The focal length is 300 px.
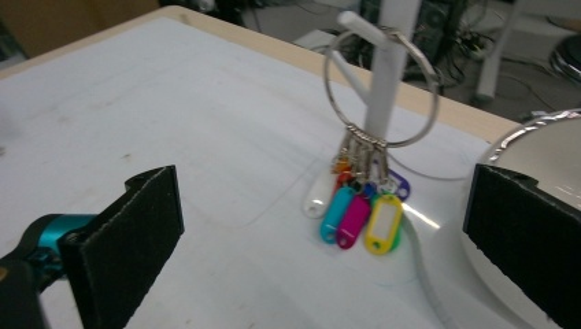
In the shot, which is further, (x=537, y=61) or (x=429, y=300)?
(x=537, y=61)

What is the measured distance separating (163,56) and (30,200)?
0.915 ft

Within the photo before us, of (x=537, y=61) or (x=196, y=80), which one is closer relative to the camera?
(x=196, y=80)

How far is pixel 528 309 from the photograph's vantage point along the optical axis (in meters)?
0.164

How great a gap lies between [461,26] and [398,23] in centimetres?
190.2

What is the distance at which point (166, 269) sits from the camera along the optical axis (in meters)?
0.231

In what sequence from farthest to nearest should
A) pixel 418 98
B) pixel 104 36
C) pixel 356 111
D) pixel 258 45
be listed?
pixel 104 36 → pixel 258 45 → pixel 418 98 → pixel 356 111

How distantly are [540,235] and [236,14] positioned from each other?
152.9cm

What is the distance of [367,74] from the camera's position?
1.428 ft

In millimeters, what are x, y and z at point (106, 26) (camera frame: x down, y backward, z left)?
(-770, -1657, 1032)

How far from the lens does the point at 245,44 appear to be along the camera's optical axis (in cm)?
52.0

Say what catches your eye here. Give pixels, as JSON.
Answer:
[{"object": "large metal ring", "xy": [380, 88]}]

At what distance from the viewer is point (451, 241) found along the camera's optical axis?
22.1 centimetres

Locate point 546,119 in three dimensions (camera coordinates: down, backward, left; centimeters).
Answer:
(-2.6, -17.1, -14.8)

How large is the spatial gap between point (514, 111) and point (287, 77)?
52.56 inches

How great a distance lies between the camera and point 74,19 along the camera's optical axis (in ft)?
5.127

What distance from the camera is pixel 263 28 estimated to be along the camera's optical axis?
6.694 feet

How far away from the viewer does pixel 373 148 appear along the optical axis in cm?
23.9
